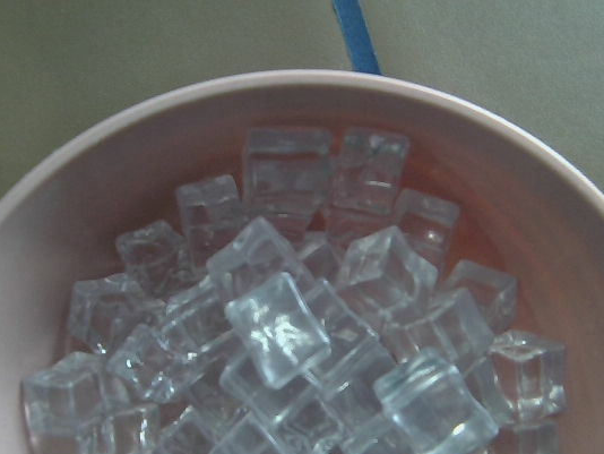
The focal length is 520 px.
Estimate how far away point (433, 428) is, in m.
0.152
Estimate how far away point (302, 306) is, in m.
0.158
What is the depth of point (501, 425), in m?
0.174
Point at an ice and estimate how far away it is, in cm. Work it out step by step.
Pixel: (277, 328)
Edges: (252, 290), (301, 369)
Apparent size = √((301 - 252)² + (369 - 290)²) = 93 px
Actual size ≈ 2.8 cm
Distance = focal length × actual size / apparent size = 520 × 2.8 / 93 = 15.7 cm
